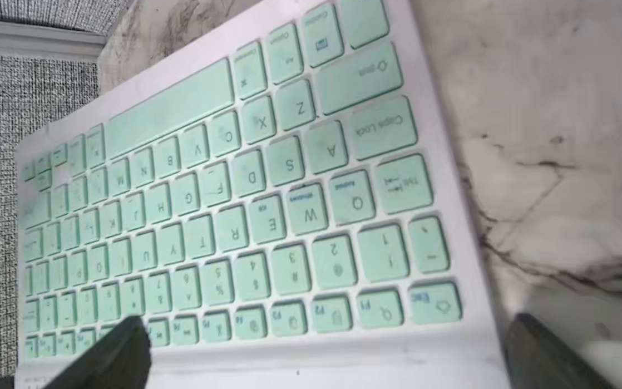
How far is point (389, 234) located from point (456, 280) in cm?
2.0

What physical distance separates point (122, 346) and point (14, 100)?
60.3 cm

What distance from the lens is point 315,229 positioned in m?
0.121

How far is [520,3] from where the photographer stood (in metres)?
0.077

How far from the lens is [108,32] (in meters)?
0.524

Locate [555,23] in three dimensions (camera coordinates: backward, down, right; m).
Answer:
(-0.073, -0.034, 0.053)

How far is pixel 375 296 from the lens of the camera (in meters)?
0.105

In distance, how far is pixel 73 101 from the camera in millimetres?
577

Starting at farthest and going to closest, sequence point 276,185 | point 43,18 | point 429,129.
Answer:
1. point 43,18
2. point 276,185
3. point 429,129

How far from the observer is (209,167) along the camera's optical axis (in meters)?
0.153

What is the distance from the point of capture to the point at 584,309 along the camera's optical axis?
76mm

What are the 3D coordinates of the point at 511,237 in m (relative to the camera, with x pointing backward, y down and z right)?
(-0.086, 0.009, 0.046)

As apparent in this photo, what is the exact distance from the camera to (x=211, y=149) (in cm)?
15.2

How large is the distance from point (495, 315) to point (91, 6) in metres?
0.536

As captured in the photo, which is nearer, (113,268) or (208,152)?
(208,152)

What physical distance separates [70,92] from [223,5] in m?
0.488

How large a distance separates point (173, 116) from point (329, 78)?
81 mm

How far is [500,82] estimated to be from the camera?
0.274ft

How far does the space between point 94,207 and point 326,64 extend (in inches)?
5.74

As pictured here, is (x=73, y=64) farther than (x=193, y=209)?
Yes

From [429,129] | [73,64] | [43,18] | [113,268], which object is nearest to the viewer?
[429,129]

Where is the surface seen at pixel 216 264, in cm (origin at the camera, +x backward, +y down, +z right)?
(-15.1, 2.4, -3.6)

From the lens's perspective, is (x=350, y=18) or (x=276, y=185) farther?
(x=276, y=185)
